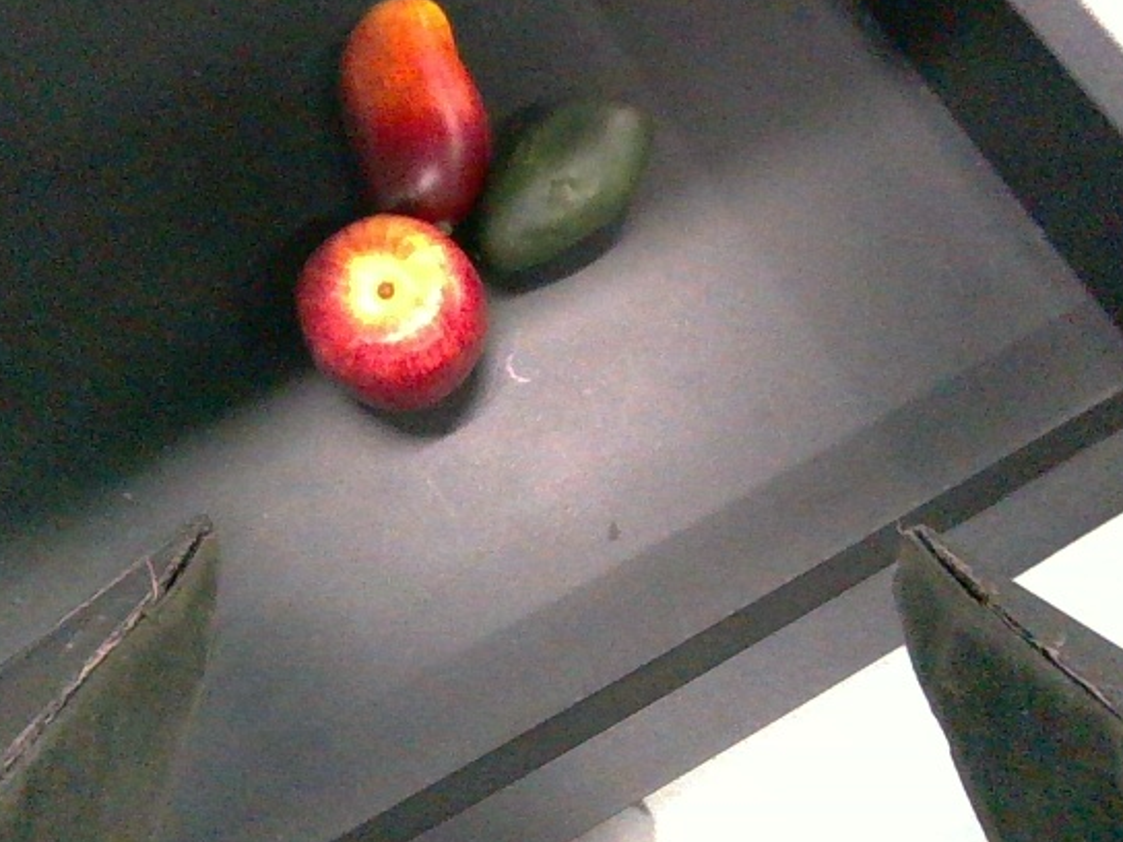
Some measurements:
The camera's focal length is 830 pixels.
What's the minimum gripper opening that fits around the oblong red fruit?
a: 1.1 inches
b: 0.3 inches
c: 0.6 inches
d: 2.3 inches
Answer:
d
distance camera the apple
a: 11.9 inches
b: 5.5 inches
Answer:
a
depth of the oblong red fruit
a: 13.6 inches
b: 41.8 inches
c: 23.8 inches
Answer:
a
